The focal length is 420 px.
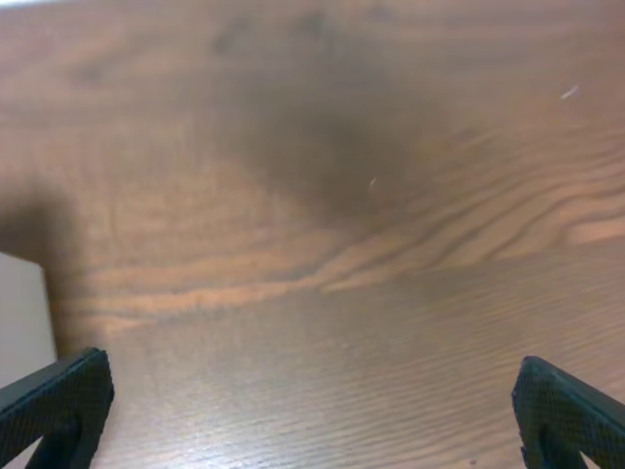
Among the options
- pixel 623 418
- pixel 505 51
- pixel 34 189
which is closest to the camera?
pixel 623 418

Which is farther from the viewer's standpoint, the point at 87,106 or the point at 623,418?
the point at 87,106

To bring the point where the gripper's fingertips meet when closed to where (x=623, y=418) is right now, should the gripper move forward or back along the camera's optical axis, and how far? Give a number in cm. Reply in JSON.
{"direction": "back", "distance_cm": 2.9}

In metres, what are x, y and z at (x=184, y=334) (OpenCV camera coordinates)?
(-0.105, 0.081, 0.343)

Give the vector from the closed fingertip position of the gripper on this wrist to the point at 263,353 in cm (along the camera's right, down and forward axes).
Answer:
(-3.8, 6.2, 24.7)

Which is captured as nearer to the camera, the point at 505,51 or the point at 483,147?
the point at 483,147

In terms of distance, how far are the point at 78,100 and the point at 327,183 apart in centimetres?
24.7

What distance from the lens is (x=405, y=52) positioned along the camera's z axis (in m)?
0.423

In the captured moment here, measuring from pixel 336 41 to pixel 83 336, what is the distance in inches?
14.09

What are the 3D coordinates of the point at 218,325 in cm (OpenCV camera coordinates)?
(-7.7, 7.4, 34.6)

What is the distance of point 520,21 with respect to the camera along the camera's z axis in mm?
440

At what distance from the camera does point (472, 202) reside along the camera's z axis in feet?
1.260

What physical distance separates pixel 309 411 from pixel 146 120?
0.295 m

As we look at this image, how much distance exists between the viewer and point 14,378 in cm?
27.2

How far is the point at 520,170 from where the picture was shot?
0.395m

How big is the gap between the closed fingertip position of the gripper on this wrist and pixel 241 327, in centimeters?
26.1

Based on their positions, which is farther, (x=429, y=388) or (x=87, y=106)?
(x=87, y=106)

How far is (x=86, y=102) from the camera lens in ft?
1.286

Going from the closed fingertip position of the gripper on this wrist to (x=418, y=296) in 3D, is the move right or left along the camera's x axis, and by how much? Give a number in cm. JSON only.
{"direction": "right", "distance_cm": 9.1}

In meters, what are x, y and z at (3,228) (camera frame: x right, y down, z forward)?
(-0.267, -0.005, 0.358)

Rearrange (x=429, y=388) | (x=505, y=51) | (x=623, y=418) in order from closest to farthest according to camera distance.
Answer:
(x=623, y=418) < (x=429, y=388) < (x=505, y=51)

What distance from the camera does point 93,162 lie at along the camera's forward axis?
14.85 inches

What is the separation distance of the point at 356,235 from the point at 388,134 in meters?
0.104

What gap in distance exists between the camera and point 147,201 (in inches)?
14.58

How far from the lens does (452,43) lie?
0.429m

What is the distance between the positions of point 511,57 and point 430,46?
0.272 ft

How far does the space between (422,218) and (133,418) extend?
29.0cm
